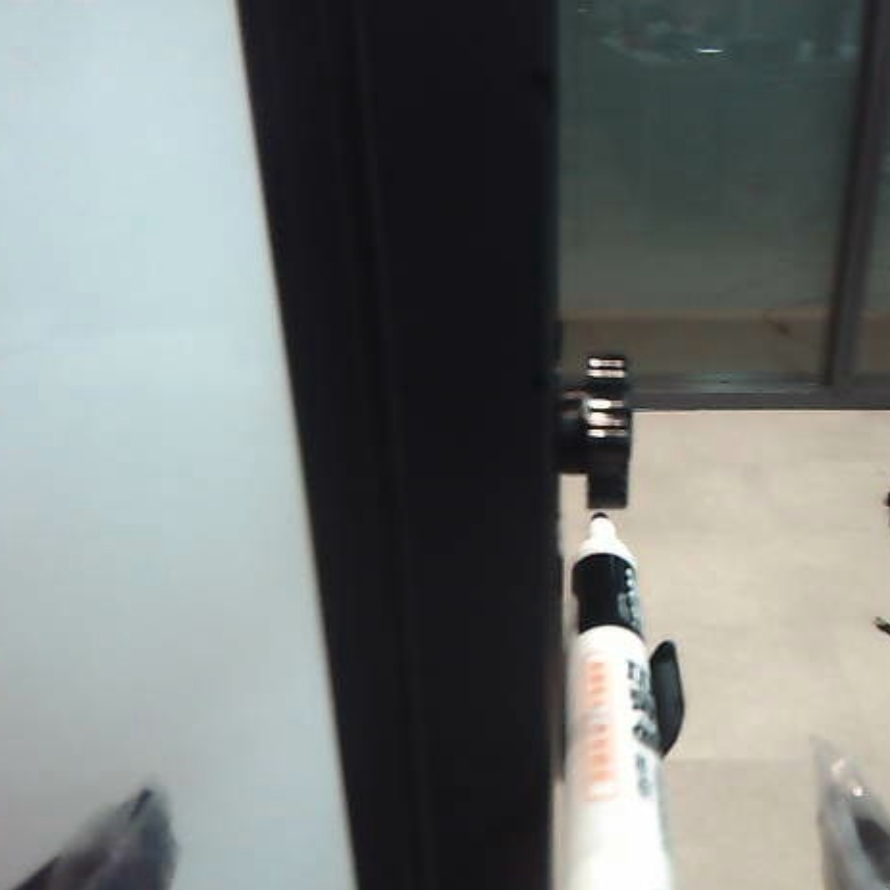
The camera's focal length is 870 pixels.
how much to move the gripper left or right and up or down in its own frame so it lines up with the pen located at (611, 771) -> Right 1.4 cm and down 2.2 cm
